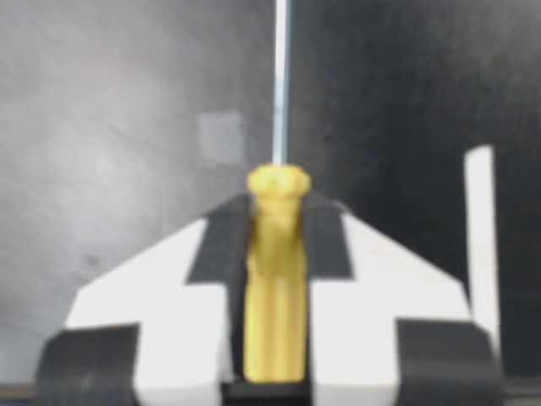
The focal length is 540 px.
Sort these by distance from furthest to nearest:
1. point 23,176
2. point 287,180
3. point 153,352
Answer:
point 23,176, point 287,180, point 153,352

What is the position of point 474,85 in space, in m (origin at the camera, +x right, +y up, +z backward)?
(0.084, 0.051, -0.219)

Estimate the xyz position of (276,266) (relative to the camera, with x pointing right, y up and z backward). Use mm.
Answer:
(2, -12, -122)

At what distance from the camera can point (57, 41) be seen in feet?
0.80

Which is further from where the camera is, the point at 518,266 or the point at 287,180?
the point at 518,266

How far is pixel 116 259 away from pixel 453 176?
150 mm

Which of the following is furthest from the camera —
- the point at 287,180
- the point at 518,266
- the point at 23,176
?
the point at 23,176

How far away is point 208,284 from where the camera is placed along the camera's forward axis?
0.07 meters

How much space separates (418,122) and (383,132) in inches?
0.58

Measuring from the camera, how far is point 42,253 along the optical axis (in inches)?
9.77

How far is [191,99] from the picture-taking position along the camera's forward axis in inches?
9.28

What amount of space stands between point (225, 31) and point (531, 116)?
13.2 centimetres

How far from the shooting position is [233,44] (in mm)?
232

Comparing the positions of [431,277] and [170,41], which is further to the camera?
[170,41]

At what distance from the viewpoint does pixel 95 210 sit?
0.24 meters

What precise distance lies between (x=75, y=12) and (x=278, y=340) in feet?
0.62

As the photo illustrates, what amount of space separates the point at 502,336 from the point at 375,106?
0.11m

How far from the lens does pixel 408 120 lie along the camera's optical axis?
0.22 meters

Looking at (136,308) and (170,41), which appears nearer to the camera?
(136,308)

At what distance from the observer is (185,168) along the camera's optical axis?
0.776ft

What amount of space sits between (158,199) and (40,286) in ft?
0.23

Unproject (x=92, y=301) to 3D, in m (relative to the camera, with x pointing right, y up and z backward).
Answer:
(-0.024, -0.012, -0.073)

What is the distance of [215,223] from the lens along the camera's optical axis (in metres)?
0.10
